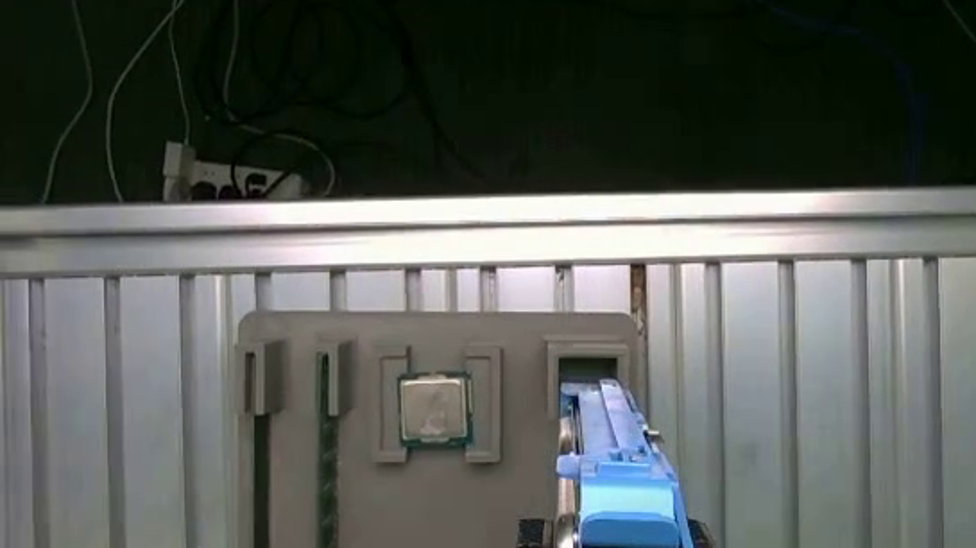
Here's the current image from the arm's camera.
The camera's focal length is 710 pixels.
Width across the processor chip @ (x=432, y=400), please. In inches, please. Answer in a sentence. The real width of the processor chip @ (x=432, y=400) is roughly 1.4 in.
